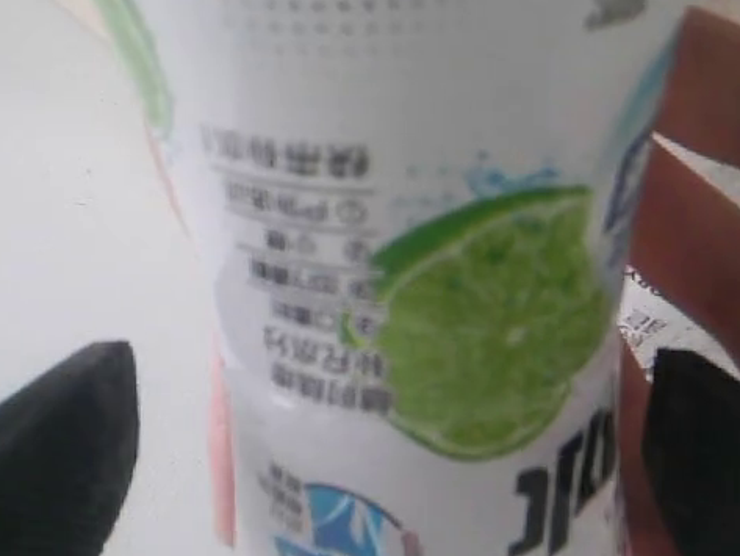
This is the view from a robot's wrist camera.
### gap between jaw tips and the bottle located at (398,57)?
around 73 mm

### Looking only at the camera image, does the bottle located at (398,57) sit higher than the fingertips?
yes

